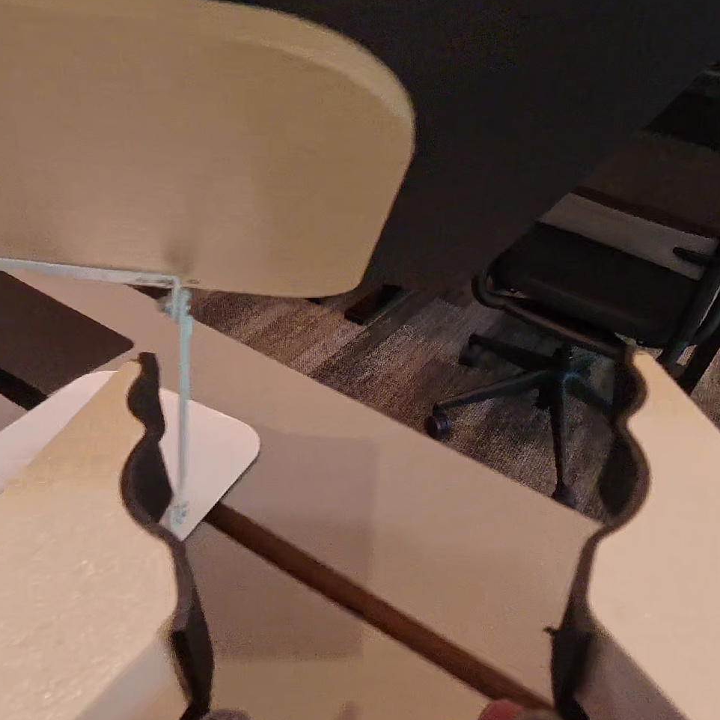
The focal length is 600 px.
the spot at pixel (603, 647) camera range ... 65 mm
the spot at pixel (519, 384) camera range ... 1632 mm
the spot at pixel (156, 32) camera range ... 152 mm
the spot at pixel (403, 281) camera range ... 344 mm
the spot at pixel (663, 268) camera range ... 1198 mm
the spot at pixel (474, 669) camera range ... 352 mm
